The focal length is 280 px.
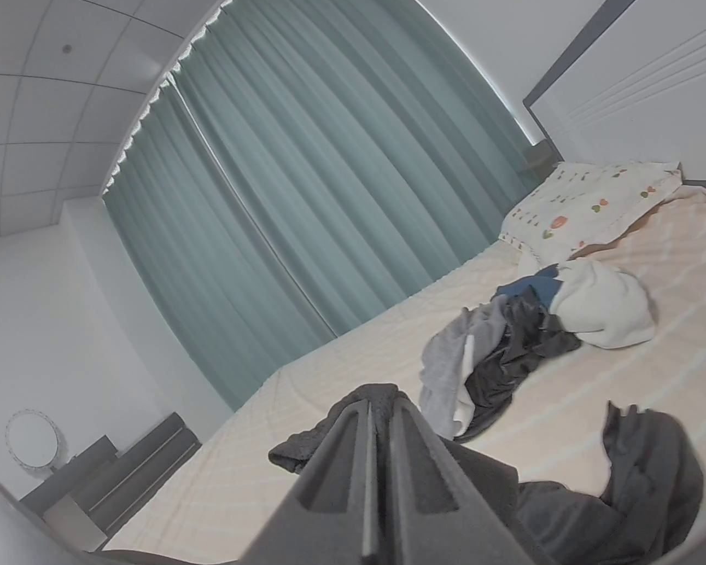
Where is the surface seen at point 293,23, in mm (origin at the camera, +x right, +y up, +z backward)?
(-423, 1687, -1409)

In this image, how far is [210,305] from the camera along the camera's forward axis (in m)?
2.36

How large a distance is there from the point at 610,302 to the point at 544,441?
0.696 ft

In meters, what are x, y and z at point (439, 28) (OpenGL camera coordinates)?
(0.480, 1.442, -1.196)

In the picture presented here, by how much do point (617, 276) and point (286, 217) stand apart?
180.5 centimetres

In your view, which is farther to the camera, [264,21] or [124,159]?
[124,159]

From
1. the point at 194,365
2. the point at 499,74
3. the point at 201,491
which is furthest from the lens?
the point at 194,365

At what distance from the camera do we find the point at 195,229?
2.15 m

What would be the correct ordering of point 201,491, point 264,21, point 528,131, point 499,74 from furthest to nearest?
point 264,21
point 528,131
point 499,74
point 201,491

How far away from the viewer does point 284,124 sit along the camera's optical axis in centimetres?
165.4

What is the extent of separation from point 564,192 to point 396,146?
3.266 feet

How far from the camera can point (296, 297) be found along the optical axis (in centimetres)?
203.1

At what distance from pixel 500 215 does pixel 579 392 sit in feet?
4.46

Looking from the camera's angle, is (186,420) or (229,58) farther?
(186,420)

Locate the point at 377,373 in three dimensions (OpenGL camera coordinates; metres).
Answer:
(0.070, -0.274, -0.834)

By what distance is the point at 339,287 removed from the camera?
1.90m

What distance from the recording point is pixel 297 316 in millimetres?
2082

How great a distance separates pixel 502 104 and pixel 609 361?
4.956 ft

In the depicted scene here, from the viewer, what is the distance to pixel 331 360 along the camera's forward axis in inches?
50.58

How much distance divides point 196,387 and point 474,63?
3.46m

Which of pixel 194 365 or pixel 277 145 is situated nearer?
pixel 277 145

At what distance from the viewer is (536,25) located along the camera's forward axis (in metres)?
0.54

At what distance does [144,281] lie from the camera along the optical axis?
260.5 cm
